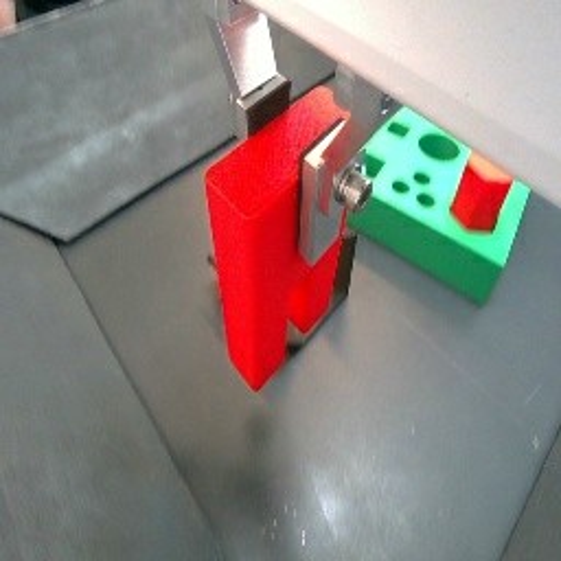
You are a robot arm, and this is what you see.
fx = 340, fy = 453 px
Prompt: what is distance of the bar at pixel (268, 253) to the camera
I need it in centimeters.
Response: 13.0cm

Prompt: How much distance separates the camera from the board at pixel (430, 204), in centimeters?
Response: 40.5cm

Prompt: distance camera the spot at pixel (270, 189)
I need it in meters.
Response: 0.118m

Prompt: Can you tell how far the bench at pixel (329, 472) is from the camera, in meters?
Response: 0.296m

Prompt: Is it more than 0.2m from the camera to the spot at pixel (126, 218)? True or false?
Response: true

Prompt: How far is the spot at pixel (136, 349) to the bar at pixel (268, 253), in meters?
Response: 0.282m

